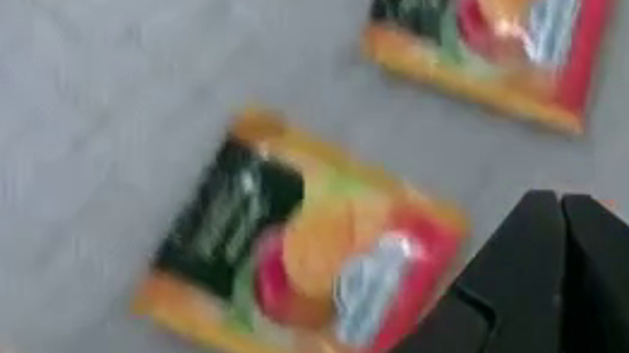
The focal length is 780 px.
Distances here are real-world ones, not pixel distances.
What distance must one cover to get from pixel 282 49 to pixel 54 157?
70 mm

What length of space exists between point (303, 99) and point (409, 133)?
0.034 m

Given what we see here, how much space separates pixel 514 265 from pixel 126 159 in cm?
17.8

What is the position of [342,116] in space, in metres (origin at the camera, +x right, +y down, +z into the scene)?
(0.009, -0.019, 0.244)

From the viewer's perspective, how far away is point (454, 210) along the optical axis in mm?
240

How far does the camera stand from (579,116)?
242 millimetres

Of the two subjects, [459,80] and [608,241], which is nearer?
[608,241]

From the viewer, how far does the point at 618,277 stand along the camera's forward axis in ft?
0.246

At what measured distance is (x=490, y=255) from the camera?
3.25 inches

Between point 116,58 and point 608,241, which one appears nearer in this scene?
point 608,241

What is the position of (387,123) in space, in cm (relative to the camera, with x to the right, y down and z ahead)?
(2.3, -1.6, 24.4)

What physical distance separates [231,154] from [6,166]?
0.060 m

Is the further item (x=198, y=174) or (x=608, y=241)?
(x=198, y=174)

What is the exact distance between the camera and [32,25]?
0.247 m

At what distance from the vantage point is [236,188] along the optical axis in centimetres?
24.0

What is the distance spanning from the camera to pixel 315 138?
24.3 centimetres

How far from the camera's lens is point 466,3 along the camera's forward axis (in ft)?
0.813

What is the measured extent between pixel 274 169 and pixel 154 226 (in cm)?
3.7

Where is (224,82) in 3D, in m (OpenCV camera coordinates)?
(-0.026, -0.029, 0.245)

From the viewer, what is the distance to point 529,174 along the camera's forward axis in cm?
24.2

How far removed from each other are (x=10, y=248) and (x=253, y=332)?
0.069 meters
